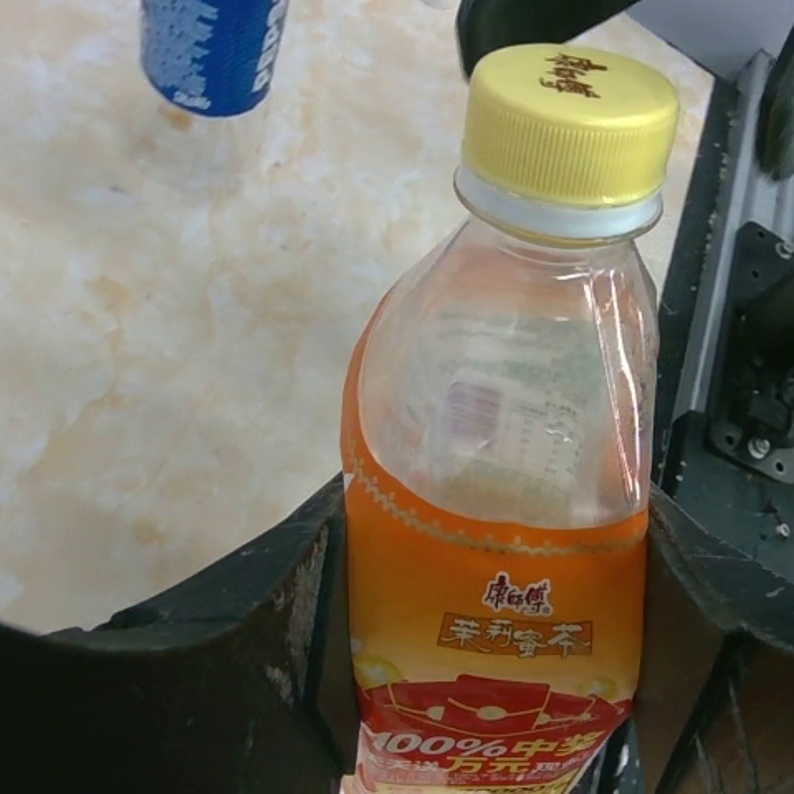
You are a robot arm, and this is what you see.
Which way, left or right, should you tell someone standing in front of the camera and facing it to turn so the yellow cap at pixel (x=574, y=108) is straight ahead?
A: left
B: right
A
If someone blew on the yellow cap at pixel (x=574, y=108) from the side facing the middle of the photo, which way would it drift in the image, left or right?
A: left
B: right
B
